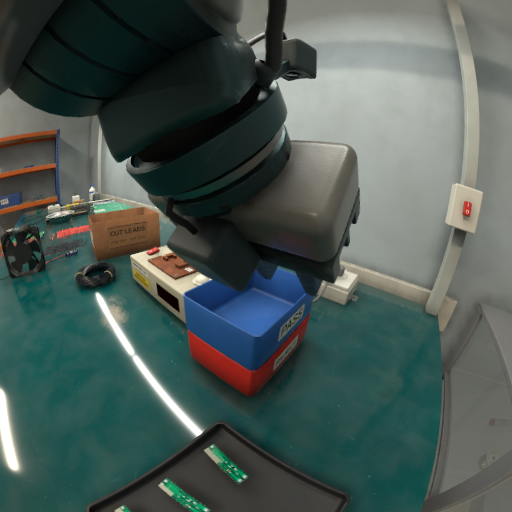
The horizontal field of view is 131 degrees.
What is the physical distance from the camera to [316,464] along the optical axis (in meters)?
0.142

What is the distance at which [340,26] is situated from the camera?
356mm

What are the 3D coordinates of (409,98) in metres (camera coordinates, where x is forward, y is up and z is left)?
(0.344, 0.367, -0.358)

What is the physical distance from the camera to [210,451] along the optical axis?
0.461 ft

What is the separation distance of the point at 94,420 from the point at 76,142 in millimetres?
2981

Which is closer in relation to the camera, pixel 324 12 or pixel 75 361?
pixel 75 361

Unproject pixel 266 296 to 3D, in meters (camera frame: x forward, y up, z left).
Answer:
(0.337, -0.061, -0.016)

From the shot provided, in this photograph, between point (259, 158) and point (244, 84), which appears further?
point (259, 158)

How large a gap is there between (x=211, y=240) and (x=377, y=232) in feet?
1.690

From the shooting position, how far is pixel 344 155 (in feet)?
0.249

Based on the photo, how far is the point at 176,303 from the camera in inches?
12.78

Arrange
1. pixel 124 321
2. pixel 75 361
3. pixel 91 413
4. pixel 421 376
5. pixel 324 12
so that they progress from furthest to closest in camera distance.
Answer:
1. pixel 324 12
2. pixel 124 321
3. pixel 421 376
4. pixel 75 361
5. pixel 91 413

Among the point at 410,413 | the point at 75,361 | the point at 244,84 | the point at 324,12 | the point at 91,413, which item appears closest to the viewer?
the point at 244,84

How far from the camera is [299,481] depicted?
12.3 centimetres

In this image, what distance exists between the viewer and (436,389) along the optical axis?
20.5cm

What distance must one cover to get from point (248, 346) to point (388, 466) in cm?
20.1

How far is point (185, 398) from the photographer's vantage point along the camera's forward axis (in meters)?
0.208

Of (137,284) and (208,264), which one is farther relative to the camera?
(137,284)

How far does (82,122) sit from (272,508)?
126.63 inches

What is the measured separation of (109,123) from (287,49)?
0.106 metres

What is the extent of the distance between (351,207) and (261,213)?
0.041m

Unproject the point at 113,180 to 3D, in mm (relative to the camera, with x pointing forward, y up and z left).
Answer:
(1506, 616, 1163)

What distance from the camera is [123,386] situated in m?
0.203
